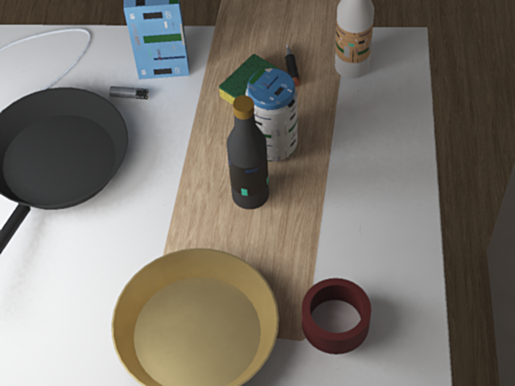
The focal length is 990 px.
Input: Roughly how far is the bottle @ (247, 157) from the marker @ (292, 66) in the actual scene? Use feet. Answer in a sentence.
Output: Measured in 3D, the distance from the bottle @ (247, 157) to the marker @ (292, 66) is 1.0 feet.
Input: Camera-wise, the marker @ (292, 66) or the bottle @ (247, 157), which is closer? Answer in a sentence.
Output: Between the bottle @ (247, 157) and the marker @ (292, 66), the nearer to the camera turns out to be the bottle.
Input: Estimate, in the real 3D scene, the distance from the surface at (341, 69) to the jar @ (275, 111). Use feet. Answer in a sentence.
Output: The distance of the surface at (341, 69) from the jar @ (275, 111) is about 0.8 feet.
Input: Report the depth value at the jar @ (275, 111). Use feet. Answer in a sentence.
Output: The jar @ (275, 111) appears at a camera distance of 4.9 feet.
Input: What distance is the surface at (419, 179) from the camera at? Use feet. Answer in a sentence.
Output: As far as I can tell, the surface at (419, 179) is 5.2 feet from the camera.
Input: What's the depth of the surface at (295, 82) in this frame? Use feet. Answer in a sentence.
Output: The surface at (295, 82) is at a depth of 5.5 feet.
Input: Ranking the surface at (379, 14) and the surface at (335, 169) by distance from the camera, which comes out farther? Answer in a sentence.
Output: Of the surface at (379, 14) and the surface at (335, 169), the camera is farther from the surface at (379, 14).
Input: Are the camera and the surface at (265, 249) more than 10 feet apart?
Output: no
